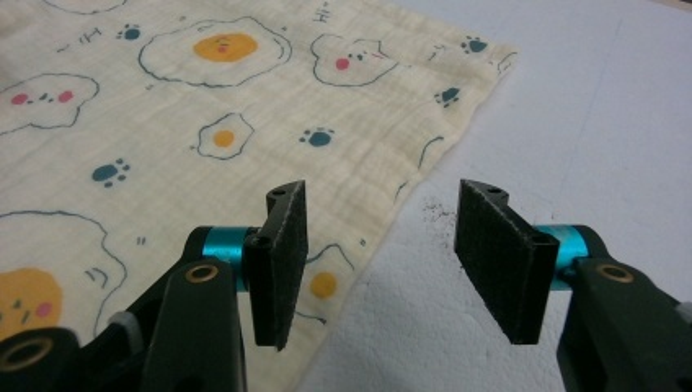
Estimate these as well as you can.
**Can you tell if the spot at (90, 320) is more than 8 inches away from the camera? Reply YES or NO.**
NO.

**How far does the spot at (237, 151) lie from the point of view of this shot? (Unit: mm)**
About 173 millimetres.

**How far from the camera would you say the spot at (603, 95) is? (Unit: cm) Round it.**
Somewhere near 21 centimetres.

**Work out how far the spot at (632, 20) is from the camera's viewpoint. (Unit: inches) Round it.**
Somewhere near 10 inches.

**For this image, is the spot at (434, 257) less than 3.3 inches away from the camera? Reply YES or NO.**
NO.

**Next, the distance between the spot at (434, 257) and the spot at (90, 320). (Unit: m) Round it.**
~0.13 metres

